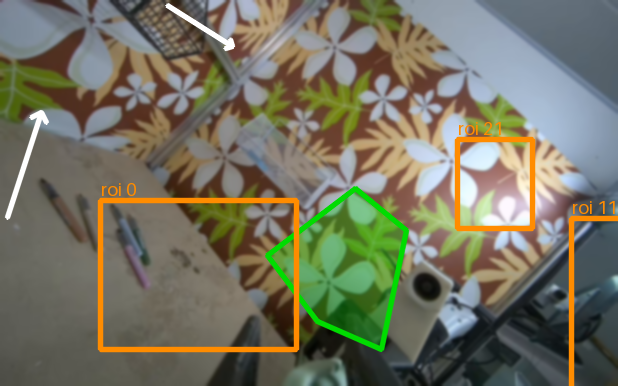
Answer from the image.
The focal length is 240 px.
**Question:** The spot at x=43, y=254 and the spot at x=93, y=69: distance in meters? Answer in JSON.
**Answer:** {"estimate_m": 0.373}

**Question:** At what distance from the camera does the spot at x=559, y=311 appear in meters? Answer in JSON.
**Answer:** {"estimate_m": 0.615}

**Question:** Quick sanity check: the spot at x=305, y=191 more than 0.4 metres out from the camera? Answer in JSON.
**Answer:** {"estimate": true}

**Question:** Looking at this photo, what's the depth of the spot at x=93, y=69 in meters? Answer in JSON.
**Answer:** {"estimate_m": 0.479}

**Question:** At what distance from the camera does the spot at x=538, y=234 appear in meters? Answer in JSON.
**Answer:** {"estimate_m": 0.704}

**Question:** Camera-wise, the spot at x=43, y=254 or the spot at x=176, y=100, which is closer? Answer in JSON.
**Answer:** {"estimate": "spot at x=43, y=254"}

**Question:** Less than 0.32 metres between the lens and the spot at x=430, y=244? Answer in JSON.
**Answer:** {"estimate": false}

